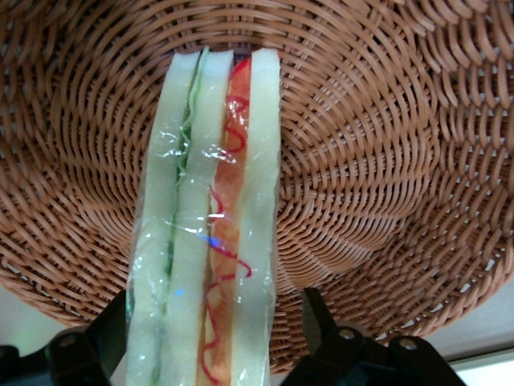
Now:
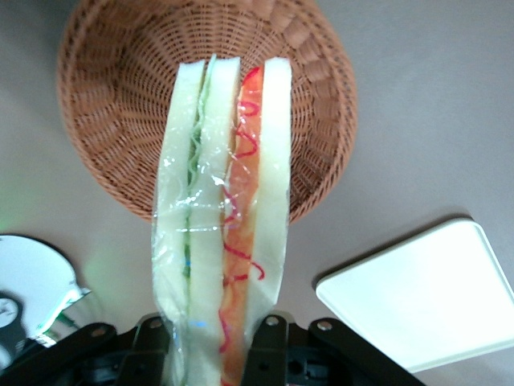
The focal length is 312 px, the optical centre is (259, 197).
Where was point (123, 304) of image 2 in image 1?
out of view
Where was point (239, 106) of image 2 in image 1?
moved
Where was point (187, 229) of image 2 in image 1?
moved
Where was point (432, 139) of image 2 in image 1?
out of view
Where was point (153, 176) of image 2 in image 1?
[119, 262]
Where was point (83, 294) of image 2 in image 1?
out of view
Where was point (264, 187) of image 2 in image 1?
moved
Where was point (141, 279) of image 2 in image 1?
hidden
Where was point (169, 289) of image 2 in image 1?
moved
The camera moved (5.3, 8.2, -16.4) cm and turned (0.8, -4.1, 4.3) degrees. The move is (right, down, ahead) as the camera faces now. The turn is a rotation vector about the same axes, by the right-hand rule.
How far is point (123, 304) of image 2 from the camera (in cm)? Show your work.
Match in image 1: out of view, so can't triangulate
Depth by eye ~ 57.8 cm
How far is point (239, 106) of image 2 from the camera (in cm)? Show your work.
Match in image 1: it moved, so can't triangulate
Depth by eye ~ 12.0 cm
